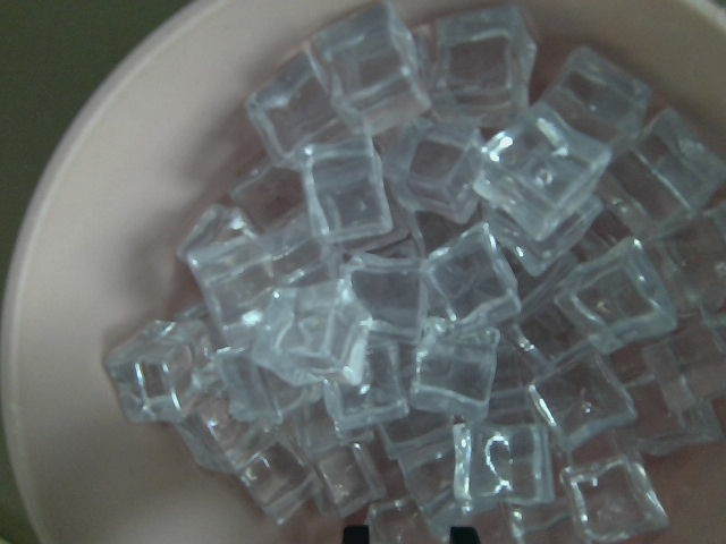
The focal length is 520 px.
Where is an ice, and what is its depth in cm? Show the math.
Pixel: (366, 50)
Edges: (330, 82), (415, 56)
Span in pixels = sqrt((415 - 330)**2 + (82 - 56)**2) = 89 px
Actual span ~ 2.2 cm
Distance = focal length * actual span / span in pixels = 520 * 2.2 / 89 = 12.9 cm
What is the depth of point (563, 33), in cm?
13.2
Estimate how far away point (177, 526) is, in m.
0.16
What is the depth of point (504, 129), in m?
0.13
